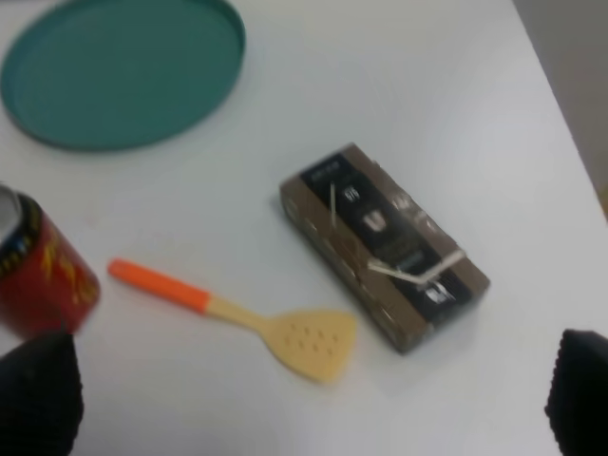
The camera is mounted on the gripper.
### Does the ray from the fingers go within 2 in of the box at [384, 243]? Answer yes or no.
no

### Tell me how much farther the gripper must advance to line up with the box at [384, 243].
24.6 cm

